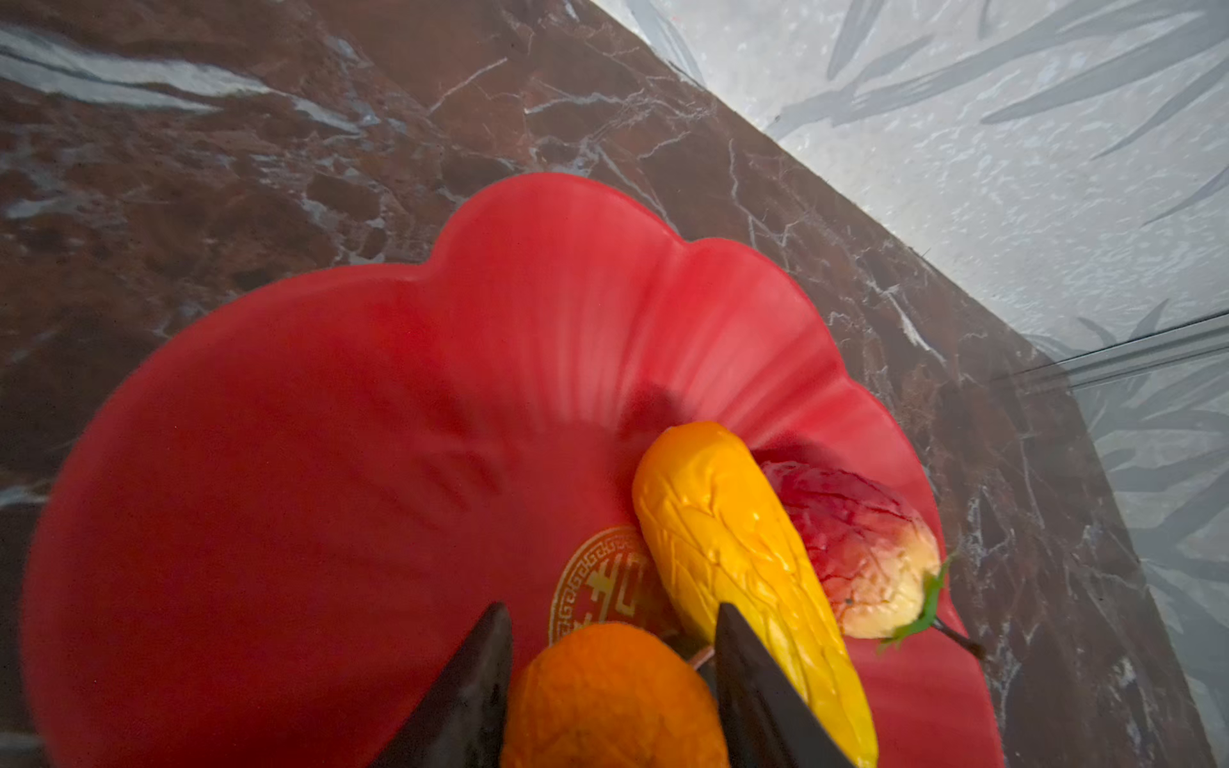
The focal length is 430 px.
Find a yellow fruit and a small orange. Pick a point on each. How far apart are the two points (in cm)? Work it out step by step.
Yellow fruit: pixel (723, 539), depth ≈ 13.0 cm
Small orange: pixel (608, 702), depth ≈ 7.6 cm
Gap in the image plane ≈ 3.5 cm
Depth gap = 13.0 - 7.6 = 5.4 cm
Distance = √(gap in the image plane² + depth gap²) = √(3.5² + 5.4²) = 6.4 cm
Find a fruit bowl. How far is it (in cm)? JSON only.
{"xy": [365, 457], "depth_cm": 9.7}
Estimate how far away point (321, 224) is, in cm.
13.7
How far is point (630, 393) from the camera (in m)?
0.168
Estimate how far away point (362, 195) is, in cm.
14.7
